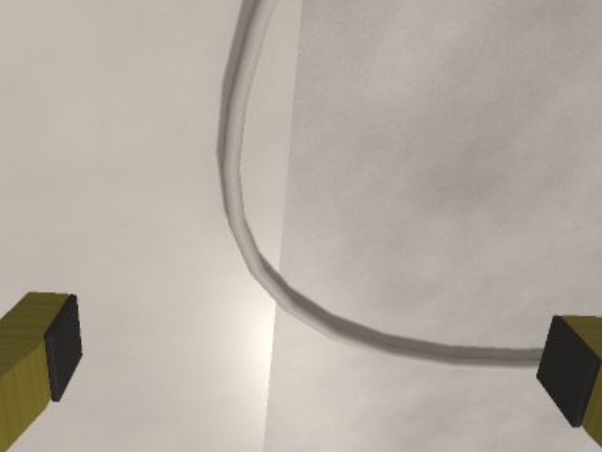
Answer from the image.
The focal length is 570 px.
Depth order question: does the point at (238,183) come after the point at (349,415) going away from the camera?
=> no
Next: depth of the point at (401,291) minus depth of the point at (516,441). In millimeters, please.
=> -87
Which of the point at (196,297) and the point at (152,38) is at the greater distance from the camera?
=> point at (196,297)
